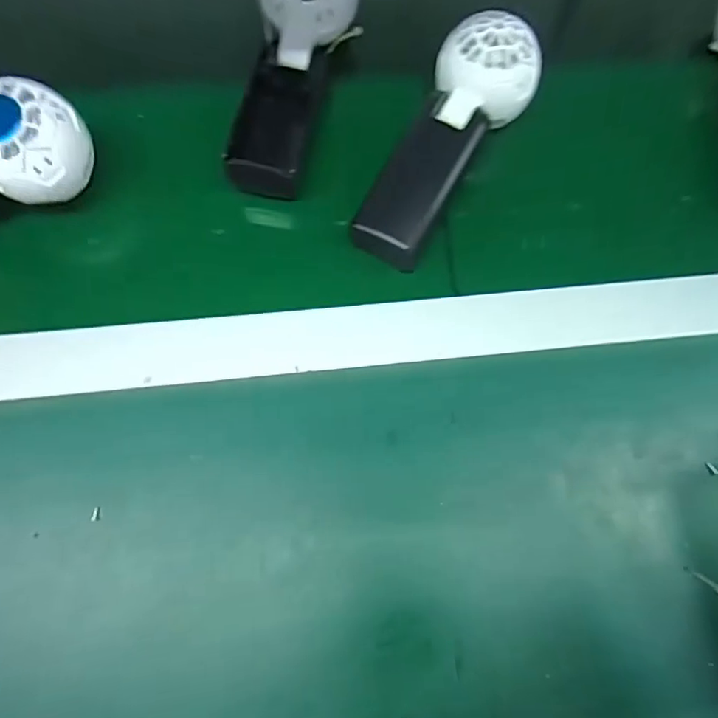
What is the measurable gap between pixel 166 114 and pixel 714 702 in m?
0.497

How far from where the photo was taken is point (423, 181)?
0.332 m

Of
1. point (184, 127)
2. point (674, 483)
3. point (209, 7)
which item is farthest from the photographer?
point (209, 7)

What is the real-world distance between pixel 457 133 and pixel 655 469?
0.236 metres

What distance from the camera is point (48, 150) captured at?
0.311m

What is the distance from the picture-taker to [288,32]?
36.3 centimetres

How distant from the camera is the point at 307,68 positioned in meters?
0.369

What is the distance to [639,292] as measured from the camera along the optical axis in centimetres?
41.0

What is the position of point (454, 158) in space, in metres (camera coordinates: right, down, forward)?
(0.059, -0.121, 0.330)

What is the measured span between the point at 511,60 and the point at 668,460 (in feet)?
0.849

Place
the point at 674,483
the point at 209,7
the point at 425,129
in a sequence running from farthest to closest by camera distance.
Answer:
1. the point at 209,7
2. the point at 425,129
3. the point at 674,483

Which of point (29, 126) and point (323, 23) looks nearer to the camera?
point (29, 126)

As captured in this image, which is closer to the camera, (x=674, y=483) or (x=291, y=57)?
(x=674, y=483)

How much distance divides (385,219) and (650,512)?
9.31 inches

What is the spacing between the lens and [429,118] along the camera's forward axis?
0.343 metres

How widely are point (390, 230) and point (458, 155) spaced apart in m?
0.062

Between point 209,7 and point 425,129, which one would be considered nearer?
point 425,129

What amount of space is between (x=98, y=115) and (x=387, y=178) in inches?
7.72

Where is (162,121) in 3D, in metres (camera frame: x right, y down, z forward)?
(-0.135, -0.163, 0.386)

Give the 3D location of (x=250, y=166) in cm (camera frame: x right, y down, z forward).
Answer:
(-6.6, -11.7, 33.7)

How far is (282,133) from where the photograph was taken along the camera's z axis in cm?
35.6

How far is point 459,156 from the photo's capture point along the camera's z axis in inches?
12.95

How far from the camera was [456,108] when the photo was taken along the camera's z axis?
13.31 inches
